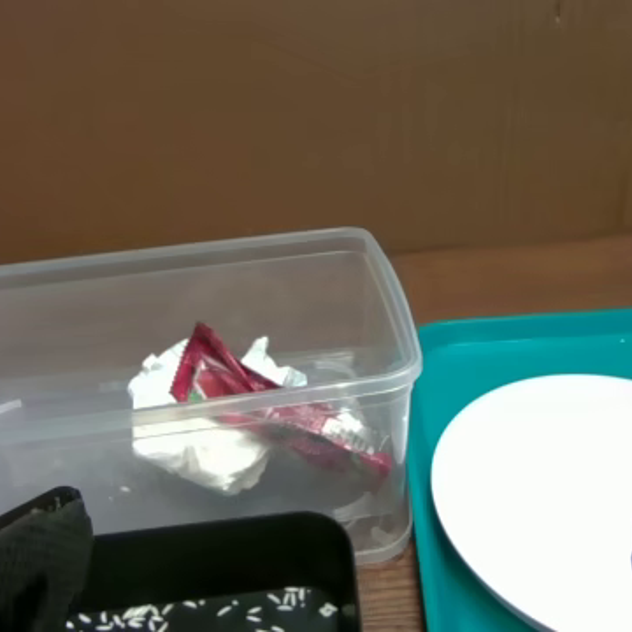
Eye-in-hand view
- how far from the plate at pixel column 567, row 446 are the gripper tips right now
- 27.2 cm.
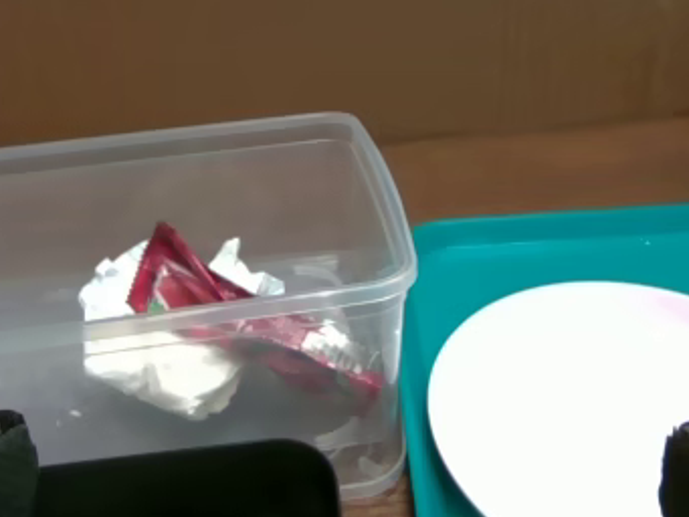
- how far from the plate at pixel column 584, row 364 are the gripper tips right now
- 27.2 cm.
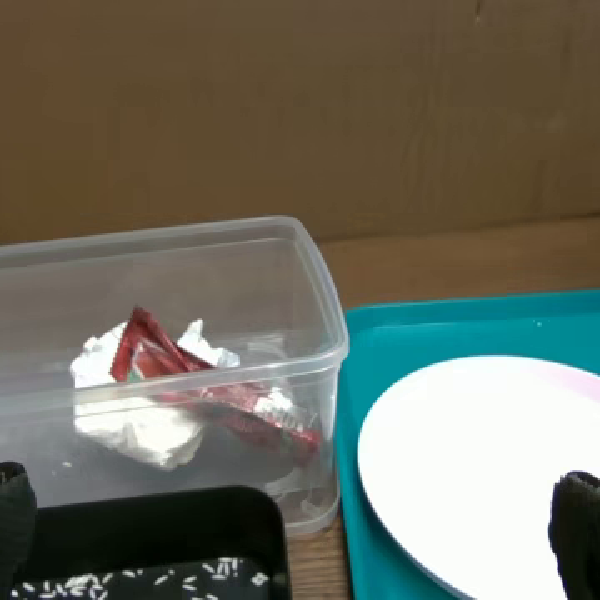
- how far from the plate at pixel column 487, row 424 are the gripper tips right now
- 27.2 cm.
